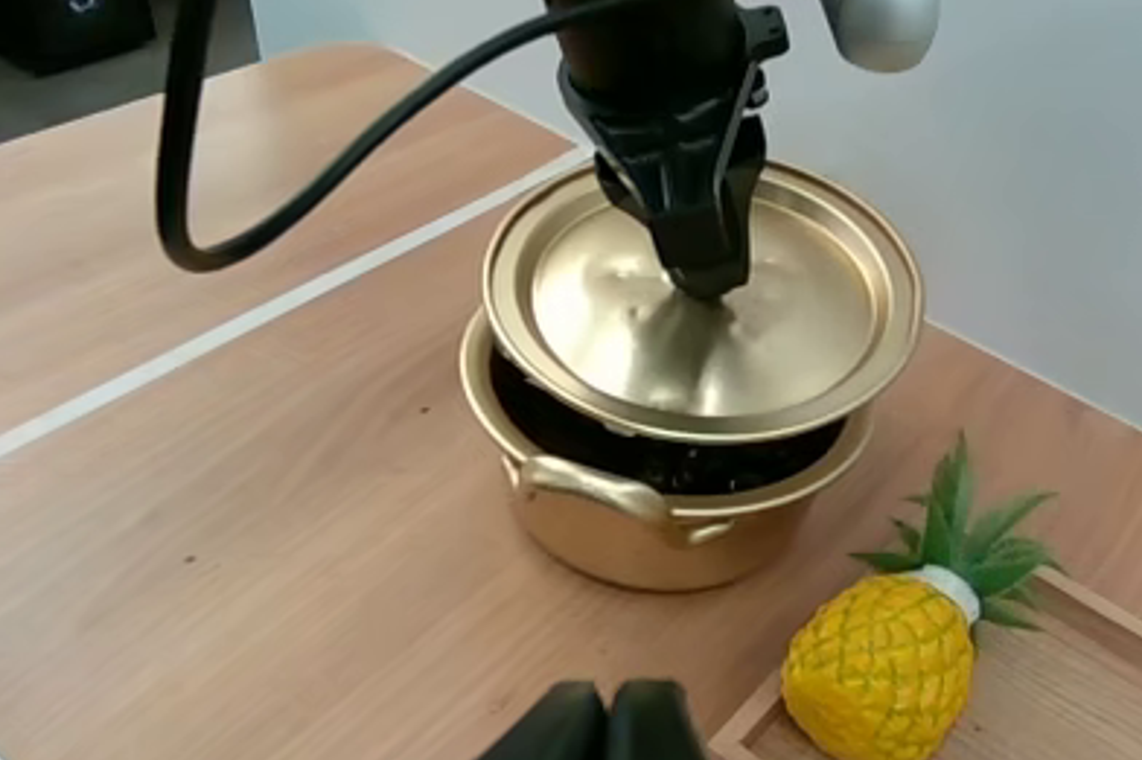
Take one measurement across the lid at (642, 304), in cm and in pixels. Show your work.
Actual size ≈ 16.7 cm
Edge pixels: (488, 307), (922, 300)
Size in the image = √((922 − 488)² + (307 − 300)²) = 434 px
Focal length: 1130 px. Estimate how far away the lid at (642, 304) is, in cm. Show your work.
Depth = focal length × actual size ÷ size in the image = 1130 × 16.7 ÷ 434 = 43.5 cm
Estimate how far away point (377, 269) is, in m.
0.589
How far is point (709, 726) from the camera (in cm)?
41.0
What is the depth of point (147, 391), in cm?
49.7
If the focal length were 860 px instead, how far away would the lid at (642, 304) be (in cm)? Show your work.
Depth = focal length × actual size ÷ size in the image = 860 × 16.7 ÷ 434 = 33.1 cm
